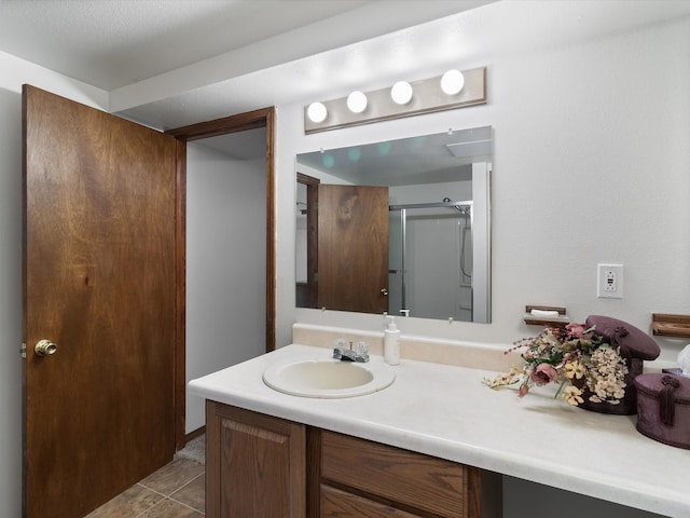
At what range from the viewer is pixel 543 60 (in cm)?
131

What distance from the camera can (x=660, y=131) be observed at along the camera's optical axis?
1160 mm

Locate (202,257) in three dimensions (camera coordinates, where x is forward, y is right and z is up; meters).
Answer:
(2.48, -0.97, 0.01)

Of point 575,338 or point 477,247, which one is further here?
point 477,247

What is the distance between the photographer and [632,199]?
1.19 m

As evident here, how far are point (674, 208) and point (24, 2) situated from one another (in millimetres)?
2299

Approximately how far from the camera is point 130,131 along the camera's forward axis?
6.27ft

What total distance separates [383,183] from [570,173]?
71 centimetres

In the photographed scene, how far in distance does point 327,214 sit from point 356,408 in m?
0.98

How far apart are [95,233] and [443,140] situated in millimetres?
1651

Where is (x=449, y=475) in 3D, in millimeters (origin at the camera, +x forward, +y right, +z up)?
(863, 245, -509)

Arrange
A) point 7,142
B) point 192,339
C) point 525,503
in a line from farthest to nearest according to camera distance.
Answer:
point 192,339 > point 7,142 > point 525,503

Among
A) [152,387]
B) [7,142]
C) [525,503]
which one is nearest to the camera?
[525,503]

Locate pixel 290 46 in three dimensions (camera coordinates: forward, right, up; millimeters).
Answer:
(1434, -213, 830)

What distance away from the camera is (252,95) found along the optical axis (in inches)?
68.2

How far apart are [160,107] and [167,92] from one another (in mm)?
155

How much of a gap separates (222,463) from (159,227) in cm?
138

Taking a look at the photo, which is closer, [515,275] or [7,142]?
[515,275]

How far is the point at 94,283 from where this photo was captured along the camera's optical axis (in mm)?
1749

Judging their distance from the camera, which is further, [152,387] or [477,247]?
[152,387]

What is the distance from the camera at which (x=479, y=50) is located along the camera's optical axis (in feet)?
4.37

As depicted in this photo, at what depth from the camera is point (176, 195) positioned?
222cm

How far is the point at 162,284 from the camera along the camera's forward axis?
2.09 meters
